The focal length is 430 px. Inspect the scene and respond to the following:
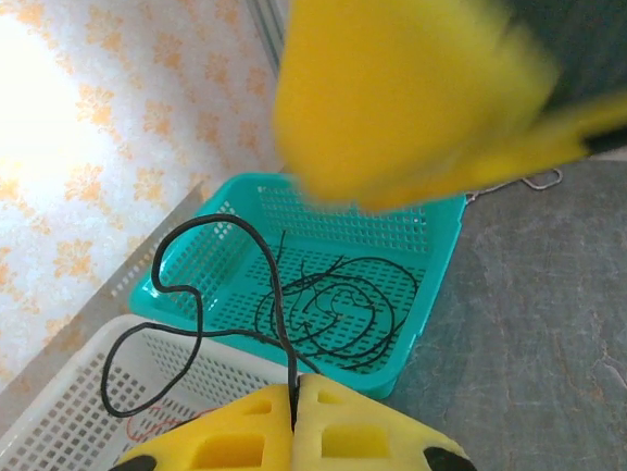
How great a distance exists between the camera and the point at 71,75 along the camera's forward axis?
0.488 m

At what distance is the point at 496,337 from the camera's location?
45.0 centimetres

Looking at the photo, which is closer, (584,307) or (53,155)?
(584,307)

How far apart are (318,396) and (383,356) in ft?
1.335

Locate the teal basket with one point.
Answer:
(436,236)

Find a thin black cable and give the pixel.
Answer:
[200, 312]

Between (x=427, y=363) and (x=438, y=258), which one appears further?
(x=427, y=363)

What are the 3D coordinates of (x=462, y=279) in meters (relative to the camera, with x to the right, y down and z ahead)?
(0.178, 0.052, 0.517)

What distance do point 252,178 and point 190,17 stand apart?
252mm

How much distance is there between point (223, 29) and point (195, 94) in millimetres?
120

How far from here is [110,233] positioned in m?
0.553

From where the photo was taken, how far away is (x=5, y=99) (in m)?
0.435

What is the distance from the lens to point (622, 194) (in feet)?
1.762

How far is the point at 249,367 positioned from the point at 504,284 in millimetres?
303

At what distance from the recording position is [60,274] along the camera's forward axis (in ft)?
1.653

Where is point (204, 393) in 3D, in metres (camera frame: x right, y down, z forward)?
(-0.122, 0.177, 0.472)

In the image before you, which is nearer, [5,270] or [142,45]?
[5,270]

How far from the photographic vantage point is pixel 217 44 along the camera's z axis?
66.9 cm

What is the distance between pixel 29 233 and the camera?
1.543 ft
